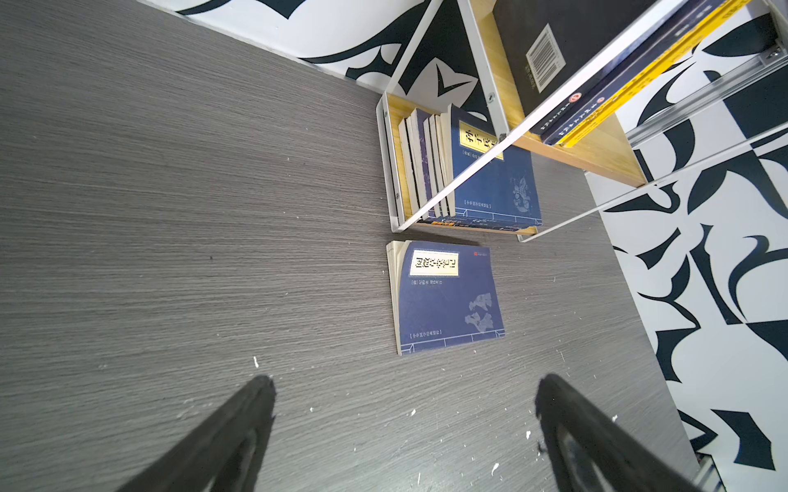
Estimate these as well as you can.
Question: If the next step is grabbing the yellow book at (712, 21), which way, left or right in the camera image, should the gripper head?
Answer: right

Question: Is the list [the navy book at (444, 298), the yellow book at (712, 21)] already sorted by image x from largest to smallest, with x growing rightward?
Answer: no

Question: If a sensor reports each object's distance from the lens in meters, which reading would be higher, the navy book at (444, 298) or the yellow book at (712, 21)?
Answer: the navy book

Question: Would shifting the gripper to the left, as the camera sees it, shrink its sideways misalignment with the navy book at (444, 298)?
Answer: no

